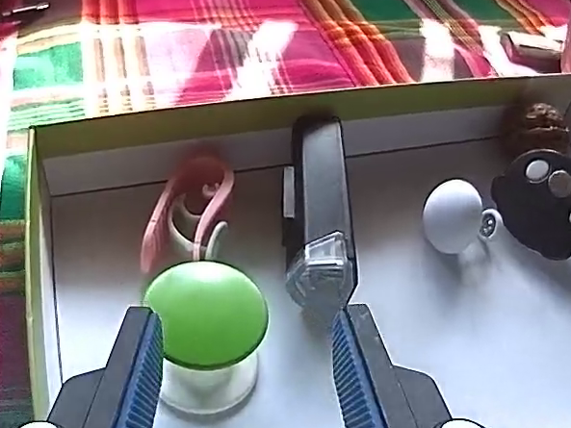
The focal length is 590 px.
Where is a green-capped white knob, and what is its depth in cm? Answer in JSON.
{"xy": [204, 316], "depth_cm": 15.1}
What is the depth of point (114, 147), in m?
0.208
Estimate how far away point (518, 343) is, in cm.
18.5
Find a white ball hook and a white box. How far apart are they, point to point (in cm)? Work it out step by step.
White ball hook: at (454, 212), depth ≈ 19.8 cm
White box: at (535, 344), depth ≈ 18.4 cm
Offset across the image ≈ 5.5 cm
Depth offset = 19.8 - 18.4 = 1.4 cm
Straight-line distance = √(offset across the image² + depth offset²) = √(5.5² + 1.4²) = 5.7 cm
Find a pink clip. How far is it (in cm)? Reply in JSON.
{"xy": [189, 196], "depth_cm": 20.1}
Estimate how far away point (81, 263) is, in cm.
19.6
